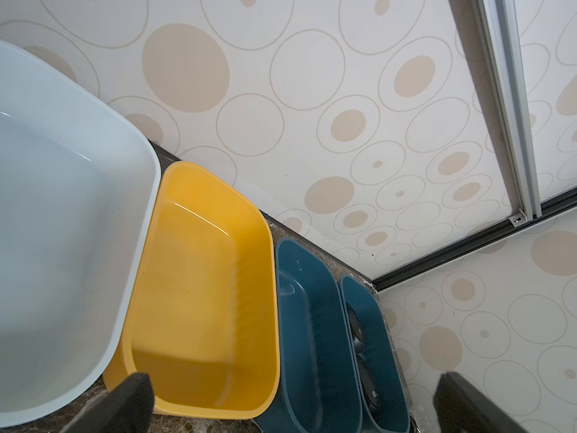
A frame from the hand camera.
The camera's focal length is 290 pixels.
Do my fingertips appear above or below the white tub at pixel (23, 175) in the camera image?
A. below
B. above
A. below
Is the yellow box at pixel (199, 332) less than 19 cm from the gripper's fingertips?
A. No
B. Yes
A. No
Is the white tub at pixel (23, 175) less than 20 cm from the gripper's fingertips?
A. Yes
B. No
B. No
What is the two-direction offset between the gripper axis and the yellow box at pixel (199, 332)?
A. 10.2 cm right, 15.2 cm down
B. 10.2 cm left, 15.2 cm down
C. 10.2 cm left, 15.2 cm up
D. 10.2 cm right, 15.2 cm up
B. 10.2 cm left, 15.2 cm down
